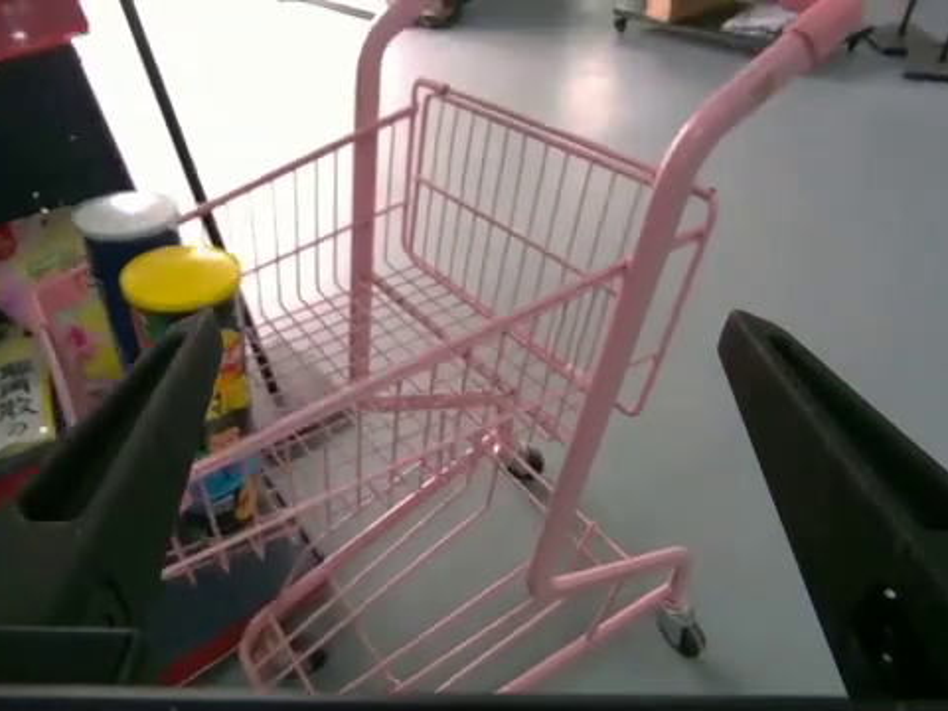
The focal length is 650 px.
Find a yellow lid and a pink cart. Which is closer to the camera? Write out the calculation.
Yellow lid: at (178, 279), depth ≈ 36.1 cm
Pink cart: at (443, 599), depth ≈ 98.9 cm
Comparison: 36.1 < 98.9
Answer: yellow lid
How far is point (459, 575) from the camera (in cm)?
101.5
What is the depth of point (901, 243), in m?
1.637
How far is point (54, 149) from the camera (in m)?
0.794
